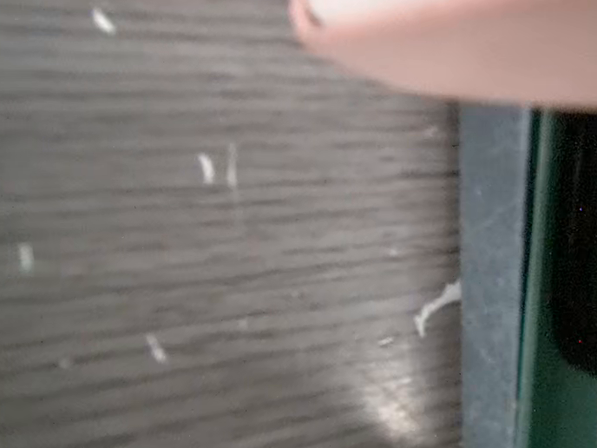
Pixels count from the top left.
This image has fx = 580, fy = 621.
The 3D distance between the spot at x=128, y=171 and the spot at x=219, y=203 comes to 1 cm.
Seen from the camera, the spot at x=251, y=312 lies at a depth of 8 cm.
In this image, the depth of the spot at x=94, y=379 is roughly 8 cm.
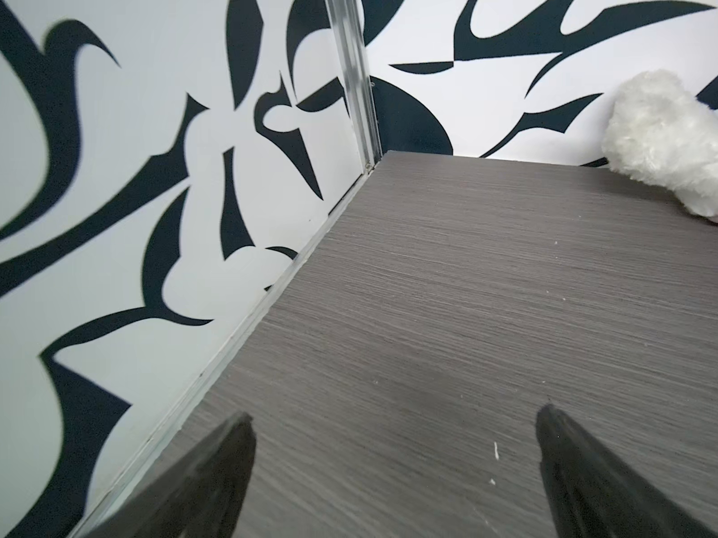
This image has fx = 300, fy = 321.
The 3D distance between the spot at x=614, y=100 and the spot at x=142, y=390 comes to 61 cm.
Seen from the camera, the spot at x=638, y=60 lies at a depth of 31 cm.
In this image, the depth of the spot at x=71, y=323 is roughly 26 cm.
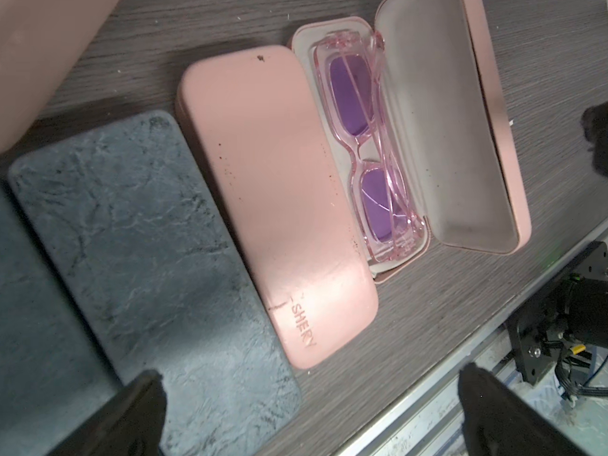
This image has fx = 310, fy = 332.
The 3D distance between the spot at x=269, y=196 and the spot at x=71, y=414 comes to 11 cm.
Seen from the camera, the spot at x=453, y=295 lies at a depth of 27 cm.
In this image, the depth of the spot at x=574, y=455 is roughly 6 cm.
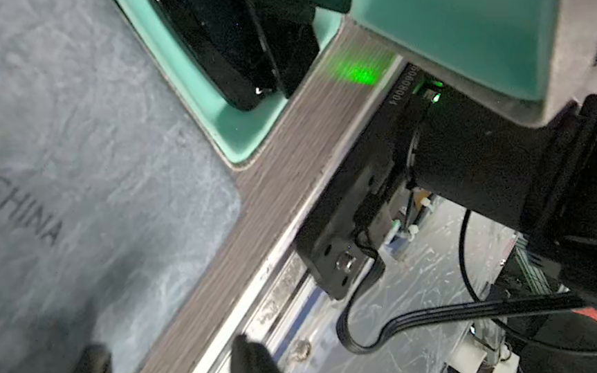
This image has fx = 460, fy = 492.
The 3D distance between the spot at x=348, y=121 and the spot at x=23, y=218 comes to 18 cm.
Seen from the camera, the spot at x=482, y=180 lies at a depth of 25 cm.
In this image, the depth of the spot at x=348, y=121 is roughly 23 cm.
